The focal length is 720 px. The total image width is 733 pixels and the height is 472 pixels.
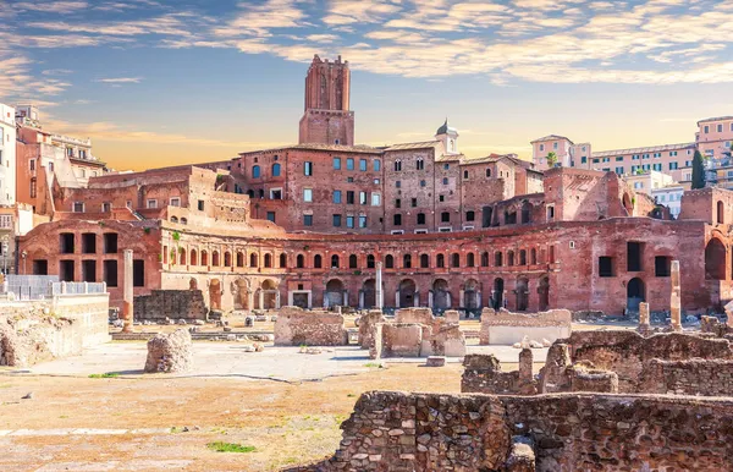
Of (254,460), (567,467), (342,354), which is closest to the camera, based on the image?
(567,467)

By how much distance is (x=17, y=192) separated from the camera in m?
70.2

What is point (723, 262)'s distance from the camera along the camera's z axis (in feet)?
200

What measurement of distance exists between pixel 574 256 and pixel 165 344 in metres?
41.0

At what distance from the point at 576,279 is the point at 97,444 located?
163 ft

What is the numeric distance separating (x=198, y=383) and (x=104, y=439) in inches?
336

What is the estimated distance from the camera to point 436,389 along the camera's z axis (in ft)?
70.8

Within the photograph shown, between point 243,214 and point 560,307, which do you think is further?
point 243,214

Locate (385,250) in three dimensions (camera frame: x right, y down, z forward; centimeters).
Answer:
(195, 144, 7419)

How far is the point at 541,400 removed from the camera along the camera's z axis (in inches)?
336

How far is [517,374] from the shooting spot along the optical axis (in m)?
17.0

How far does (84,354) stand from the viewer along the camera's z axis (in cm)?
3341

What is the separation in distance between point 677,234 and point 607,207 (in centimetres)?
1010

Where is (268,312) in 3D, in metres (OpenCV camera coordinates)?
(-8.79, 6.82, 64.50)

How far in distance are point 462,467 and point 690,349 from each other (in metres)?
8.43

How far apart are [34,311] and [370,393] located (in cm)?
2552

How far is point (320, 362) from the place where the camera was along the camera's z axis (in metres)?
29.3

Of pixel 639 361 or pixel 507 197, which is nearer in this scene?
pixel 639 361

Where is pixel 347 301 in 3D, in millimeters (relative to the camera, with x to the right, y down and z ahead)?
(-1919, 6623, 73125)

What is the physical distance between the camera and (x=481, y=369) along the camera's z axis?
1694 cm

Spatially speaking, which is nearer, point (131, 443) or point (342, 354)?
point (131, 443)

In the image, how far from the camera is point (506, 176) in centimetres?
7662

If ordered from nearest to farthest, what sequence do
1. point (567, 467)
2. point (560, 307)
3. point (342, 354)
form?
point (567, 467) → point (342, 354) → point (560, 307)
